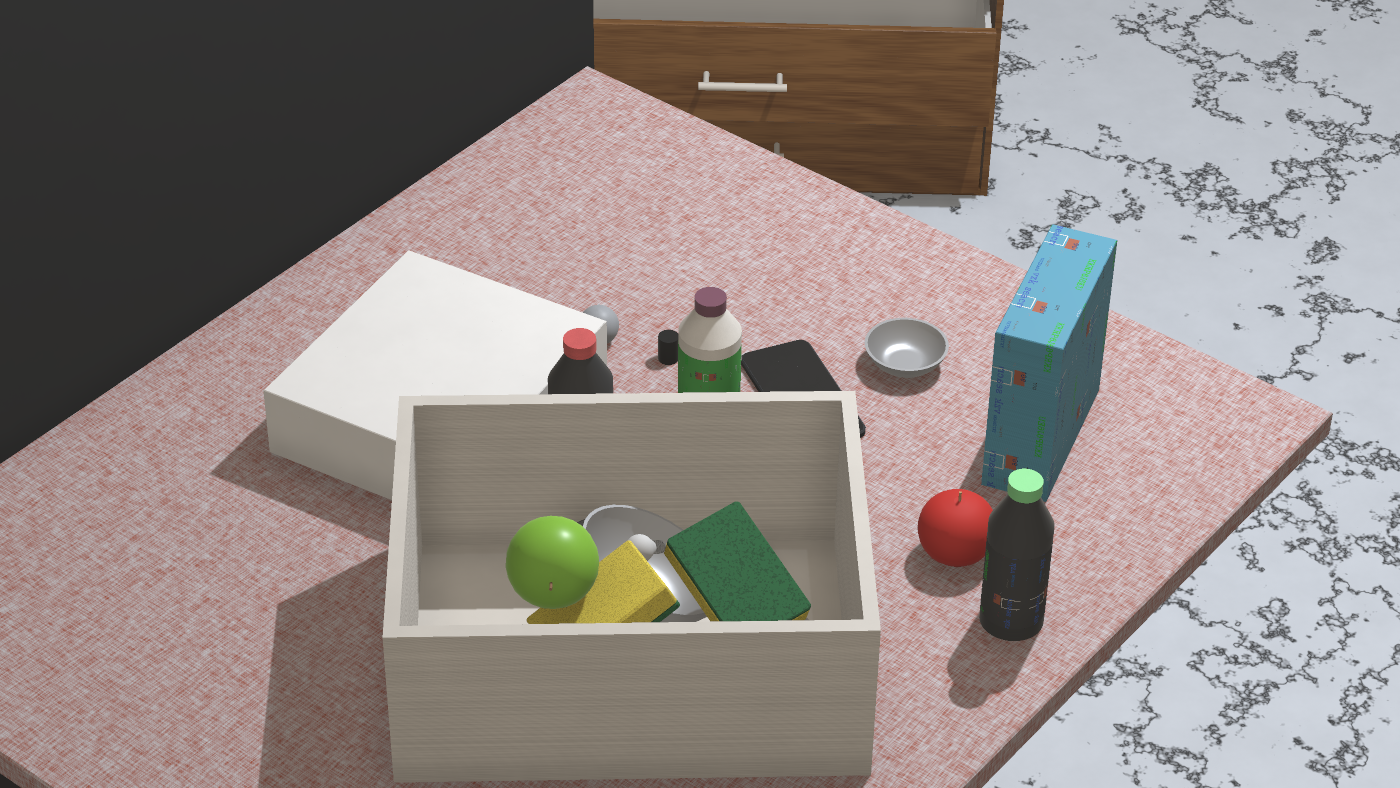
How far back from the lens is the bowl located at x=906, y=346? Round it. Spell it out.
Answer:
three hundred three centimetres
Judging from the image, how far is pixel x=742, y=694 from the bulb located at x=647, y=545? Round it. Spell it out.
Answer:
seventeen centimetres
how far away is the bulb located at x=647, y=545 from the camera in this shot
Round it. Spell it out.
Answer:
two hundred sixty-two centimetres
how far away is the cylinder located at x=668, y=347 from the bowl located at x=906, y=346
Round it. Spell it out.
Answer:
twenty-four centimetres
